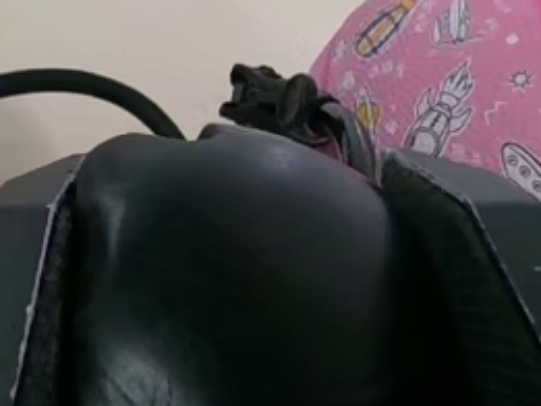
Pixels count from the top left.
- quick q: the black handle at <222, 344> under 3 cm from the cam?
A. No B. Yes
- A.
